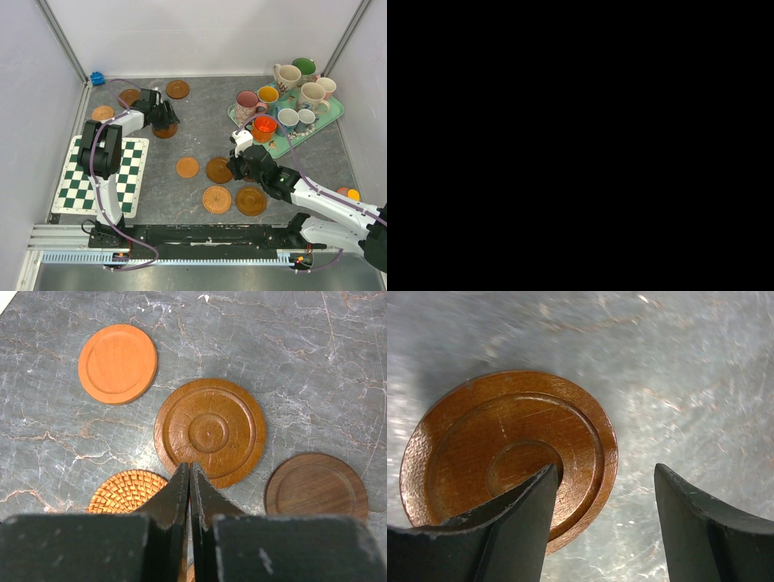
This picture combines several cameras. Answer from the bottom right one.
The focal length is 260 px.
range to the rimmed coaster at pixel x=505, y=455 ... 13.6 centimeters.
sensor-to-pixel x=438, y=447 distance ... 12.5 centimeters.
d(pixel x=438, y=447, the rimmed coaster at pixel x=505, y=455) ... 2.9 centimeters.
camera depth of pixel x=452, y=406 ... 12.3 centimeters.
pixel x=476, y=508 depth ... 9.0 centimeters.
pixel x=397, y=435 camera distance ... 12.4 centimeters.
farther item, pixel x=568, y=550 vs pixel x=422, y=506 ... Pixel x=568, y=550.
pixel x=491, y=516 range from camera ... 8.1 centimeters.
